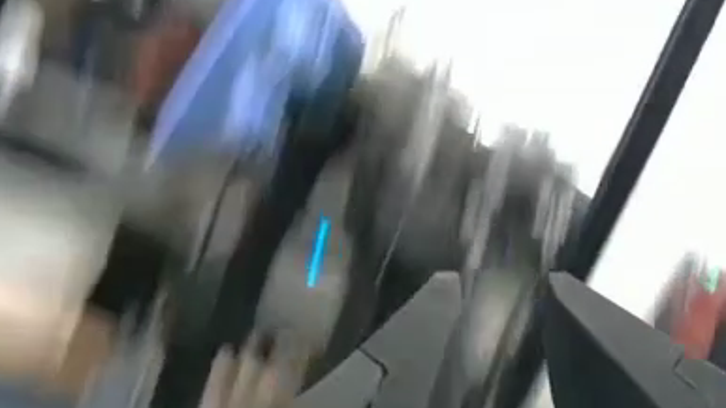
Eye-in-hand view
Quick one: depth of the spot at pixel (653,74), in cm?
Roughly 69.4 centimeters from the viewpoint.
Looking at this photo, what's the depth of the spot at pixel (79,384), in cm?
Around 72.8 centimeters.
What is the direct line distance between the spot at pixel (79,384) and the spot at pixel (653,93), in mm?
Just about 739 millimeters.
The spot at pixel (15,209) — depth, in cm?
Approximately 102.6 centimeters.
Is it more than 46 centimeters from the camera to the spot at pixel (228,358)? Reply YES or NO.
YES
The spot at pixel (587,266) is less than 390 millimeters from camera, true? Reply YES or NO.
NO
